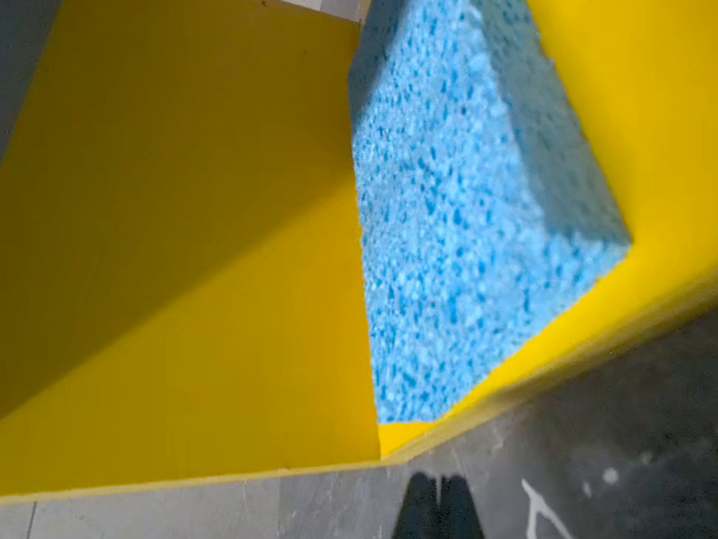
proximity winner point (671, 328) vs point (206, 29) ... point (671, 328)
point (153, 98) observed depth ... 196 millimeters
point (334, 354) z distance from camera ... 177 millimeters
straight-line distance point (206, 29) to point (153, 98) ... 44 millimeters
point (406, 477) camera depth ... 178 millimeters
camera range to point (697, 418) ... 70 millimeters
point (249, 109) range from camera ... 206 millimeters
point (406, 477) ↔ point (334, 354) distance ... 47 millimeters
